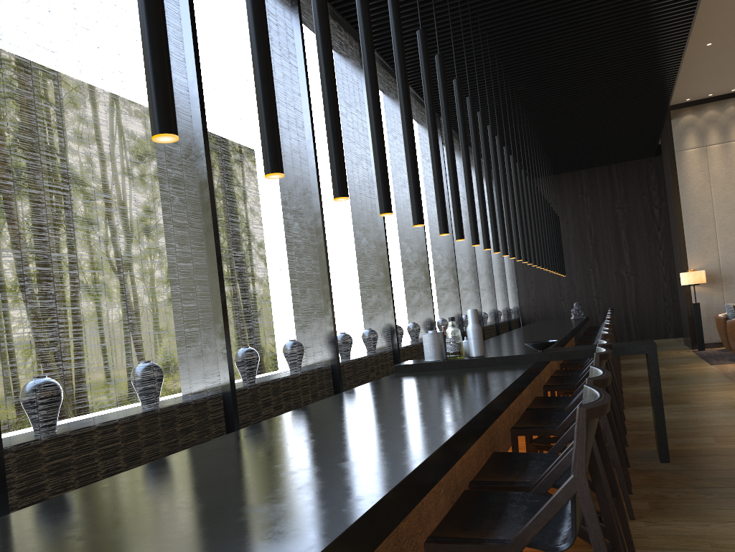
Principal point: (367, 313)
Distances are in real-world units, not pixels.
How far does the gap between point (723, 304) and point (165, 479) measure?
1097 cm

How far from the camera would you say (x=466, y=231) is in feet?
34.9

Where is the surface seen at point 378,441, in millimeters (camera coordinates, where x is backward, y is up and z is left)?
(-2135, -429, -37)

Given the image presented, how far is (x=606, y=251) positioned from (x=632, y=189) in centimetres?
143

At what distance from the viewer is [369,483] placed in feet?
5.25

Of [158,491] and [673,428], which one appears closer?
[158,491]

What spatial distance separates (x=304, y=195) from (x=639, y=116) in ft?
24.9

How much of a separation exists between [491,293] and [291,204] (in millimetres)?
7833

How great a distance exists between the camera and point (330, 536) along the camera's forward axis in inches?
48.5

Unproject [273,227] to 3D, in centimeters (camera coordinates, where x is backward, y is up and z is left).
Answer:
(-441, 60, 65)

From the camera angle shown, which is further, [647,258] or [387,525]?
[647,258]

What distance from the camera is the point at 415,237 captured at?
7635mm

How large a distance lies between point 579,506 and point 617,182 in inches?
537

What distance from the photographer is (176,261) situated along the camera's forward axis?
3391 millimetres

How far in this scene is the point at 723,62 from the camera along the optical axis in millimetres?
8999

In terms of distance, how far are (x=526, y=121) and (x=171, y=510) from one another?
965 centimetres

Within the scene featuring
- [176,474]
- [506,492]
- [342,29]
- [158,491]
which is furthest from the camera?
[342,29]

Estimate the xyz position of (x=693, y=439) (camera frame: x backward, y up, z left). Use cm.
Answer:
(-457, -90, -235)

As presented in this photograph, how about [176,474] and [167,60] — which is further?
[176,474]

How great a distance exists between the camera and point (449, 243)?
923cm

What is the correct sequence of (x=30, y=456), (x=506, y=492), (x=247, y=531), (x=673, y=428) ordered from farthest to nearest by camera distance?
1. (x=673, y=428)
2. (x=30, y=456)
3. (x=506, y=492)
4. (x=247, y=531)

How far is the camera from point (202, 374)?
3.69 meters

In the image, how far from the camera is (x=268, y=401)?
4123 millimetres
